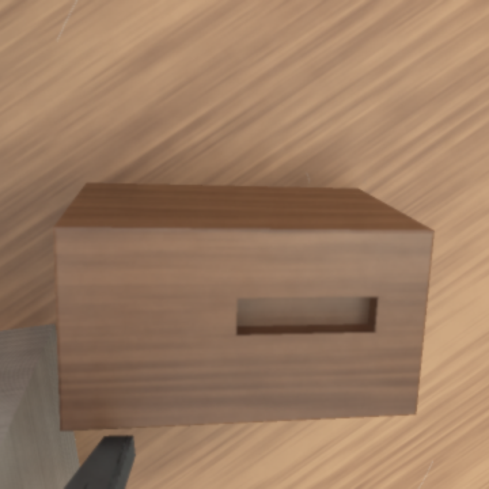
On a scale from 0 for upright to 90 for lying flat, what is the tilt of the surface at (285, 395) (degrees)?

90

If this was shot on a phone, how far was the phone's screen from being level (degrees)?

15

